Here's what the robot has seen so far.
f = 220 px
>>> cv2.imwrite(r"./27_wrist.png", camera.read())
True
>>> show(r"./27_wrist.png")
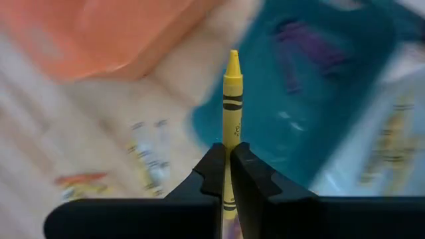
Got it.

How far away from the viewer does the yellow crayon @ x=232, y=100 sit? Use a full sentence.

The z-distance from the camera to the yellow crayon @ x=232, y=100 is 9.4 cm.

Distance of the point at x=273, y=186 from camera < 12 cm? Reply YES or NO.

YES

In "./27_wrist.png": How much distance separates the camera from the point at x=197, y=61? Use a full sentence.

The point at x=197, y=61 appears at a camera distance of 30.6 cm.

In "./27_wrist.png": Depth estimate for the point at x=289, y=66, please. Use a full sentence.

From the lens, the point at x=289, y=66 is about 27.7 cm away.

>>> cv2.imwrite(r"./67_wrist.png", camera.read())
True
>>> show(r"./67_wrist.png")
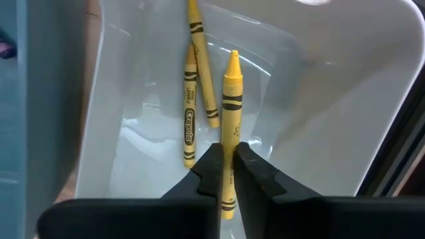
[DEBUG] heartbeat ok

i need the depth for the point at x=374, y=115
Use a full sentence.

The camera is separated from the point at x=374, y=115 by 10.4 cm.

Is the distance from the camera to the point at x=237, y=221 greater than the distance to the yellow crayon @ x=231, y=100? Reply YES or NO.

YES

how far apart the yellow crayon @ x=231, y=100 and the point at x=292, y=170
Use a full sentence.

The straight-line distance between the yellow crayon @ x=231, y=100 and the point at x=292, y=170 is 8.5 cm.

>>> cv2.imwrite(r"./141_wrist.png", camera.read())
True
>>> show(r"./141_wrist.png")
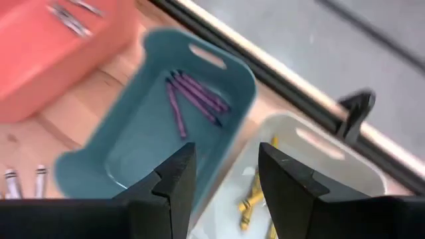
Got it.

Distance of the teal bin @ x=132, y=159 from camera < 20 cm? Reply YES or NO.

NO

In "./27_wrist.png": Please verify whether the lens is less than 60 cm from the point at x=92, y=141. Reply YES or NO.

YES

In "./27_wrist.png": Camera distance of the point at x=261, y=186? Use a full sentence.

The z-distance from the camera to the point at x=261, y=186 is 6.5 cm.

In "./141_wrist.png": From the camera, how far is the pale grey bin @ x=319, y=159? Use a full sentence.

The distance between the lens and the pale grey bin @ x=319, y=159 is 26.6 cm.

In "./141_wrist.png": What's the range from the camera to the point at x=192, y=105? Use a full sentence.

Seen from the camera, the point at x=192, y=105 lies at a depth of 29.8 cm.

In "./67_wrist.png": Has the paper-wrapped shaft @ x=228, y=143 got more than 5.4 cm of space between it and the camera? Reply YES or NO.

YES

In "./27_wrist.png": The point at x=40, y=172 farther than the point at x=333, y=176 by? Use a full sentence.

The depth of the point at x=40, y=172 exceeds that of the point at x=333, y=176 by 9.7 cm.

